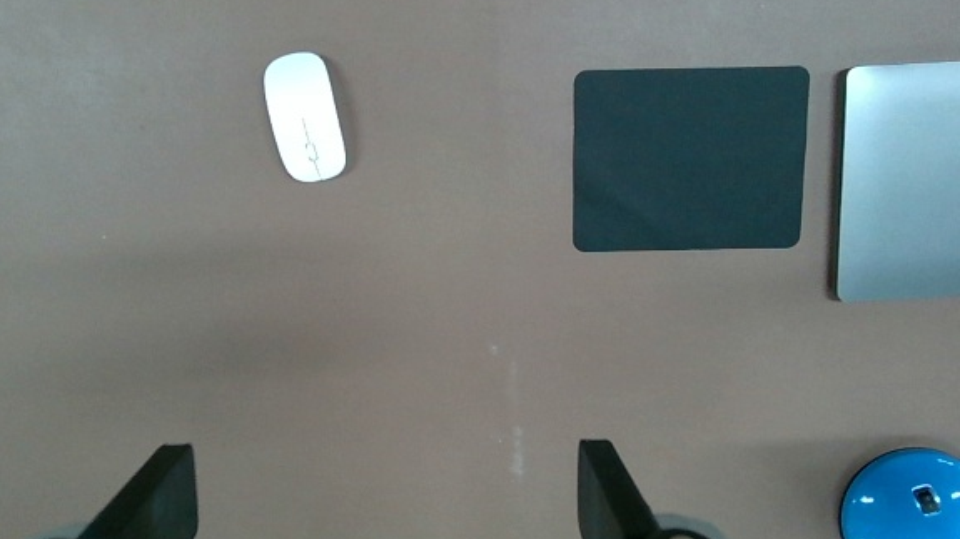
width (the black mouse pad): 20.7 centimeters
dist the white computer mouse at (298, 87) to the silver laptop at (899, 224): 55.3 centimeters
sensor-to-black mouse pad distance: 57.7 centimeters
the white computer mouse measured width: 6.0 centimeters
